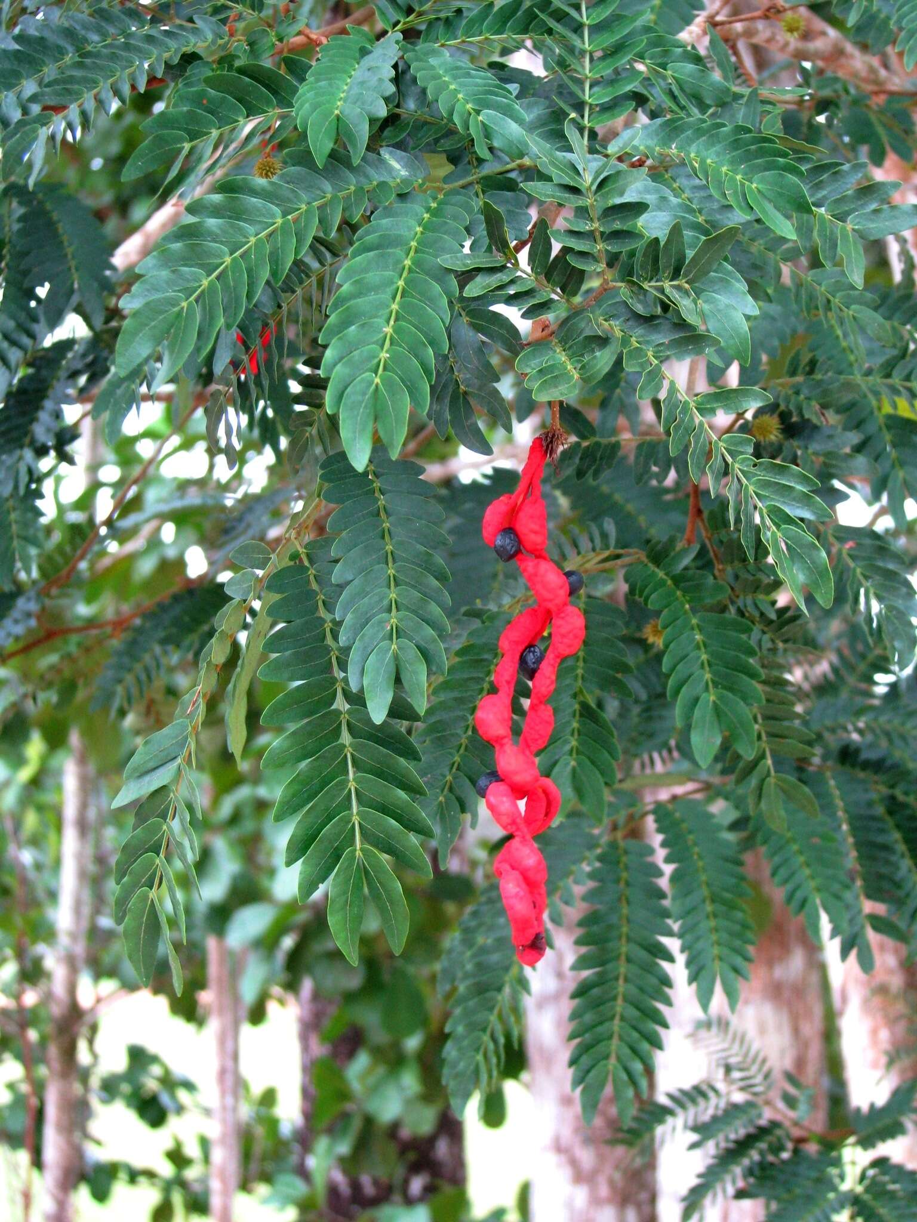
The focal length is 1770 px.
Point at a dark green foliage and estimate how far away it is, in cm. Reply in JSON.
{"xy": [339, 762], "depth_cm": 46.2}
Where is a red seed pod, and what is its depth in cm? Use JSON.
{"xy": [541, 716], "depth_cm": 46.3}
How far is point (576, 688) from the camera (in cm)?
54.6
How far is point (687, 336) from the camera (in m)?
0.456
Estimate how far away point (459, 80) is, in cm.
47.4
